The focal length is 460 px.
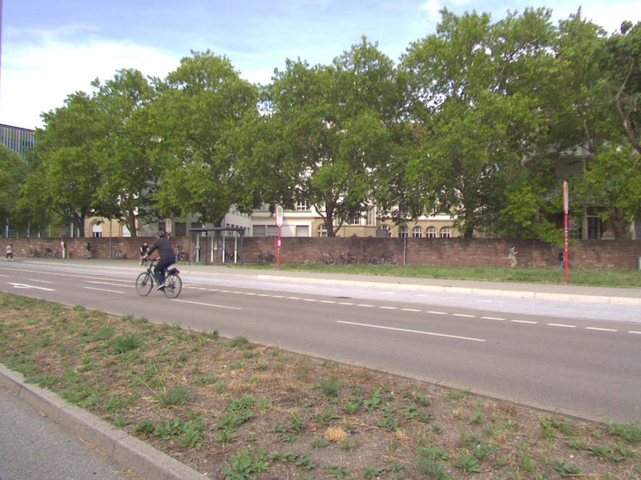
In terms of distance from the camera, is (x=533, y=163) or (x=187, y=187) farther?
(x=533, y=163)

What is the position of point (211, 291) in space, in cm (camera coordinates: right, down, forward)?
(-416, 190, 1771)

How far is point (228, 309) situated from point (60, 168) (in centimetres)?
3311

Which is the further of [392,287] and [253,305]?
[392,287]

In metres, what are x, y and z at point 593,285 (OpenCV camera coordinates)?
(9.38, 1.51, 15.54)

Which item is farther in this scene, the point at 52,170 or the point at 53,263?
the point at 53,263

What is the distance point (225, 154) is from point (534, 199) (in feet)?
75.5

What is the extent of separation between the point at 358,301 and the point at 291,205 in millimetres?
30519

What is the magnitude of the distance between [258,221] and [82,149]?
29894mm

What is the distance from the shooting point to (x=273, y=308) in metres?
12.0

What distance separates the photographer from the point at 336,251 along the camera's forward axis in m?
37.8

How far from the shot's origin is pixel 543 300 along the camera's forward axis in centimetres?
1375

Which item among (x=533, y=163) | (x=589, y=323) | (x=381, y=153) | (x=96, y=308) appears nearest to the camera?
(x=589, y=323)

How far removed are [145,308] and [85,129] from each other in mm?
35092

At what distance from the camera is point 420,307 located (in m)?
13.0

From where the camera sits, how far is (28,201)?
42.2 m

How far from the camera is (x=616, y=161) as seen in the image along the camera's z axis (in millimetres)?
28782

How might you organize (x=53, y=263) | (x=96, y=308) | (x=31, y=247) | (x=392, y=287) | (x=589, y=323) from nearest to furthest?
(x=589, y=323) → (x=96, y=308) → (x=392, y=287) → (x=53, y=263) → (x=31, y=247)

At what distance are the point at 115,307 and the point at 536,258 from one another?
1236 inches

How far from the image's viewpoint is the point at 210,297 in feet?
50.1

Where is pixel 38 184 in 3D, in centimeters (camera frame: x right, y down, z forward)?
(-2556, -491, 4223)

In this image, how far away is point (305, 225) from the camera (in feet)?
232

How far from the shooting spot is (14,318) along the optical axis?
8.83m
